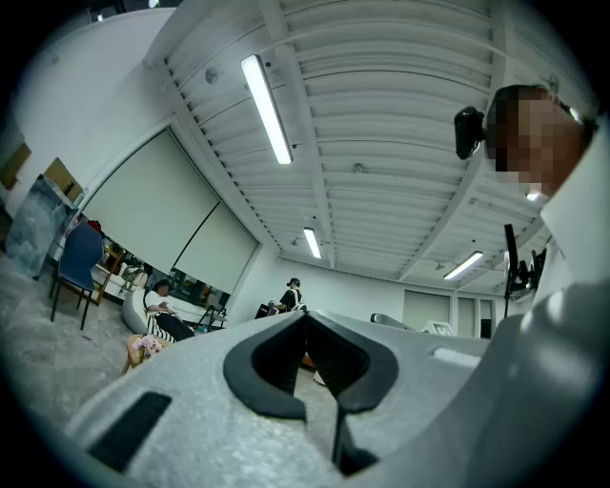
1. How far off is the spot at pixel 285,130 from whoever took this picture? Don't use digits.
One hundred fifty-three centimetres
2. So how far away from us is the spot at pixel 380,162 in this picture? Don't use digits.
One hundred fifty-one centimetres
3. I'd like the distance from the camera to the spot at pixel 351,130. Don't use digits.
One hundred thirty-two centimetres
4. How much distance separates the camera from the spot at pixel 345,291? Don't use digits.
Three hundred eighty-nine centimetres
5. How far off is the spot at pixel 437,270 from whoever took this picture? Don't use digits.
Two hundred seventy-five centimetres
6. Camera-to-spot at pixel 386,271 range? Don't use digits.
Three hundred sixty-eight centimetres
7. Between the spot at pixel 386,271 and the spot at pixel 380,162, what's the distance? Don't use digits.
Three hundred fourteen centimetres
